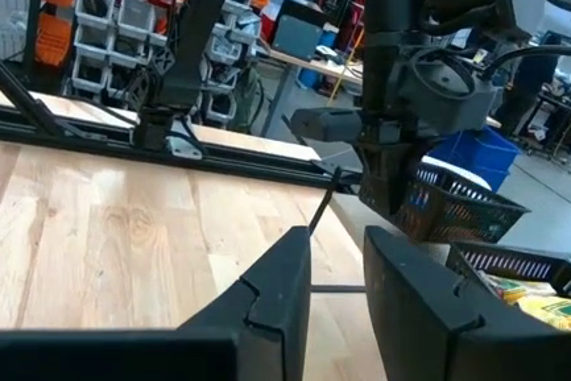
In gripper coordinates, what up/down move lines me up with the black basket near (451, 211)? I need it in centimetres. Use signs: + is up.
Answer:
-10.5
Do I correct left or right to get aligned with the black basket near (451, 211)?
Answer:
right
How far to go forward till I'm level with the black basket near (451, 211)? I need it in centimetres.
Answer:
23.0
